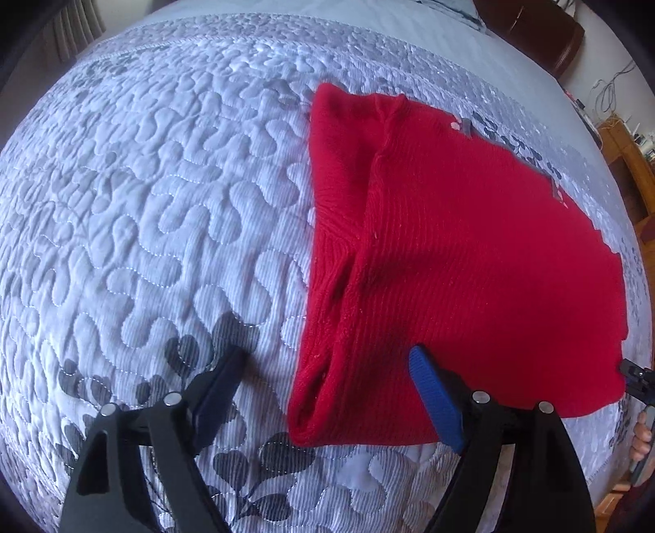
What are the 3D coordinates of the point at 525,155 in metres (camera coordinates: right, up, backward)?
(0.268, 0.168, -0.230)

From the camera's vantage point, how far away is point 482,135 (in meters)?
0.21

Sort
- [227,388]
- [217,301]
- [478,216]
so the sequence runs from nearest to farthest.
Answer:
[227,388], [217,301], [478,216]

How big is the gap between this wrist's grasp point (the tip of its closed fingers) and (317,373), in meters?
0.03

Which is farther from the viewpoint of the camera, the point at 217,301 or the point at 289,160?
the point at 289,160

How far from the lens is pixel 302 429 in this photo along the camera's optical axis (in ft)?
0.31

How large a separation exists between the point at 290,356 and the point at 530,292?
0.562 ft

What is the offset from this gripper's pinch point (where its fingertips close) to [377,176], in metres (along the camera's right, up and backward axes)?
(0.029, 0.094, -0.004)

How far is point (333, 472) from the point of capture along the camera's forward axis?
9.7cm

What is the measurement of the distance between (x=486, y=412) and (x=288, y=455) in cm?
8.7

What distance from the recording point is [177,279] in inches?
4.31

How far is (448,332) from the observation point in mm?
117

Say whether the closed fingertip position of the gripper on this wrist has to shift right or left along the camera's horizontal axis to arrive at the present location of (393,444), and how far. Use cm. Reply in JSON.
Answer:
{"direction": "right", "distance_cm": 3.3}

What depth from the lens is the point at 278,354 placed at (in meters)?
0.11

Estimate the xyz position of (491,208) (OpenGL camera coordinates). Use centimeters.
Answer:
(13.2, 5.7, -16.6)

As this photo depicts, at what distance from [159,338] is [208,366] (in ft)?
0.09

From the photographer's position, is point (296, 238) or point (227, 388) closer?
point (227, 388)

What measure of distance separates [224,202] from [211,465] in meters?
0.14

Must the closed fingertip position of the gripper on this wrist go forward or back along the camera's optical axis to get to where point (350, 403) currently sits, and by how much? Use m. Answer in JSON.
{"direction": "back", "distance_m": 0.034}

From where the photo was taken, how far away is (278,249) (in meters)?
0.13

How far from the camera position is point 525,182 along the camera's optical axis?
0.657 feet

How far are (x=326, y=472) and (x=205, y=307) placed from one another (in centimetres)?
9.9

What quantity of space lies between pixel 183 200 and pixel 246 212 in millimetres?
40

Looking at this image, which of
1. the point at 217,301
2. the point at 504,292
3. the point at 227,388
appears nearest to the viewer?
the point at 227,388

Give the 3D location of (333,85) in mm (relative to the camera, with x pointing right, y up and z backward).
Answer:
(6, 169, -173)

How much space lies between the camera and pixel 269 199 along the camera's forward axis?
13.3cm

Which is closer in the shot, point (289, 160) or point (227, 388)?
point (227, 388)
